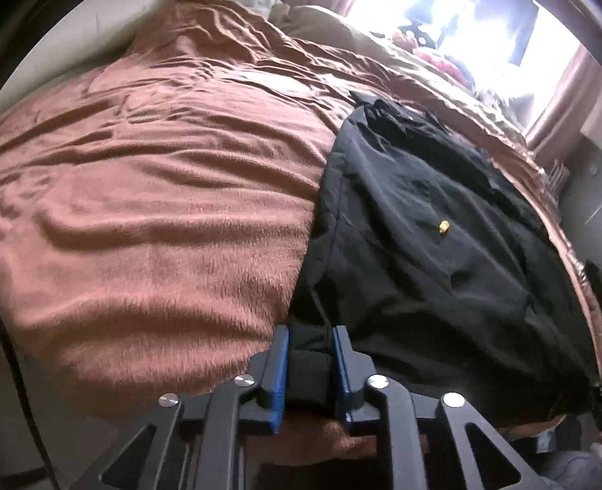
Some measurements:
Pick the farther one: the large black jacket @ [437, 230] or pixel [279, 453]. the large black jacket @ [437, 230]
